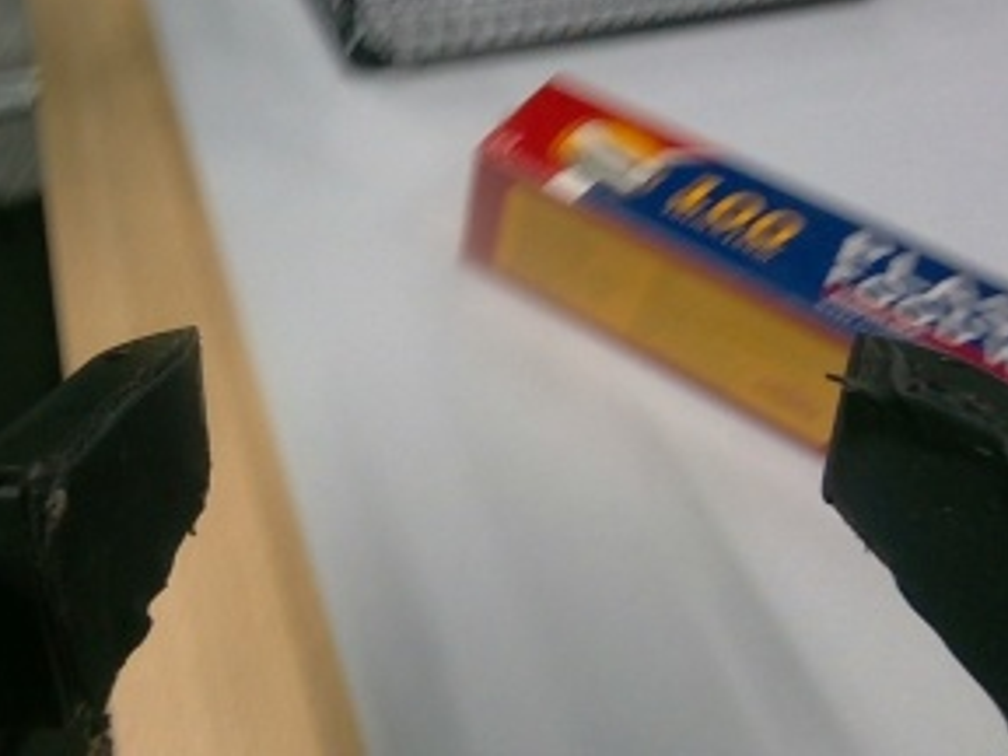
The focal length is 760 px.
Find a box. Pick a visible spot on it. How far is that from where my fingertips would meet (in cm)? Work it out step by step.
Where the fingertips would meet: at (500, 379), depth ≈ 11.2 cm
Box: at (736, 278), depth ≈ 21.7 cm
Ahead = object depth - fingertip depth = 21.7 - 11.2 = 10.5 cm
Right of the fingertips ≈ 7.6 cm
Down from the fingertips ≈ -2.3 cm
Total distance = sqrt(ahead^2 + right^2 + down^2) = sqrt(10.5^2 + 7.6^2 + (-2.3)^2) = 13.2 cm
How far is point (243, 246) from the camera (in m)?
0.279
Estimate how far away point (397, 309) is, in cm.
26.7
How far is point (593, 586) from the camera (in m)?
0.212
